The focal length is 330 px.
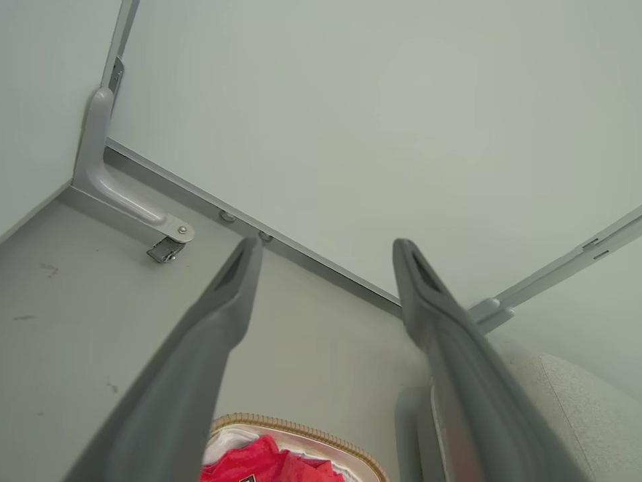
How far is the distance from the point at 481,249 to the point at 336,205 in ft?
1.13

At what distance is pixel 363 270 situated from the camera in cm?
79.3

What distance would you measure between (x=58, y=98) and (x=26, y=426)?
385 mm

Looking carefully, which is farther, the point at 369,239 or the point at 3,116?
the point at 369,239

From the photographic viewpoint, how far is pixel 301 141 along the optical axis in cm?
58.2

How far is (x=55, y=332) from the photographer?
442 mm

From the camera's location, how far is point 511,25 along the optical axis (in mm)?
439

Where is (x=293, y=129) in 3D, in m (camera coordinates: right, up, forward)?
(-0.048, 0.197, 0.567)

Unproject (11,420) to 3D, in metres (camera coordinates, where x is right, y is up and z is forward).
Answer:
(-0.363, -0.211, 0.363)

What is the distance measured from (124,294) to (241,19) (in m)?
0.47

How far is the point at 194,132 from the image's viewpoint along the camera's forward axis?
1.905ft

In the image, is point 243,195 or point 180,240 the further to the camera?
point 243,195

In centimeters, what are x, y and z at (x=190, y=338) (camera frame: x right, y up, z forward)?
(-2.8, -2.1, 7.1)

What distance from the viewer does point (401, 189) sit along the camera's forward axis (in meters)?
0.64

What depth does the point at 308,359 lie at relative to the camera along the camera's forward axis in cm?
67.4

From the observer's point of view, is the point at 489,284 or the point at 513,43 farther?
the point at 489,284

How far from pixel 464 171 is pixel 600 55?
252 mm

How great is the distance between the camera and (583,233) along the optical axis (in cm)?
68.8

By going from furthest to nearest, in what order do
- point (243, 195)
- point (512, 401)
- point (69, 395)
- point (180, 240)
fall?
1. point (243, 195)
2. point (180, 240)
3. point (69, 395)
4. point (512, 401)

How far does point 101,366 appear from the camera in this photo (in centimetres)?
45.4

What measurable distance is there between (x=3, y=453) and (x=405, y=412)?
2.256ft

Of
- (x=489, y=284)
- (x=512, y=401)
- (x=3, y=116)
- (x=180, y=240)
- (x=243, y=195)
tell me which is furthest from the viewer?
(x=489, y=284)

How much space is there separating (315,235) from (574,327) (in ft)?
2.56
